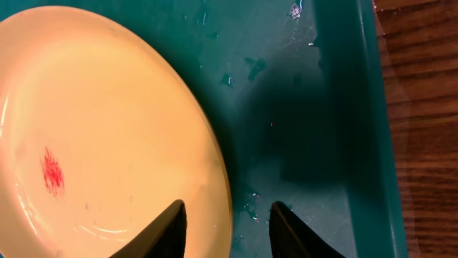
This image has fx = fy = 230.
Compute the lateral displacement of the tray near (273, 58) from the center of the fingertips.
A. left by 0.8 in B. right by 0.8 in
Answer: B
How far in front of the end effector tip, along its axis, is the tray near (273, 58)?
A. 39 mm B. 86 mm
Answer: A
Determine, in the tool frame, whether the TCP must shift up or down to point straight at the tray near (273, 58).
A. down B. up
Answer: B
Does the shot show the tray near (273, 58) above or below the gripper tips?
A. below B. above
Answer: B
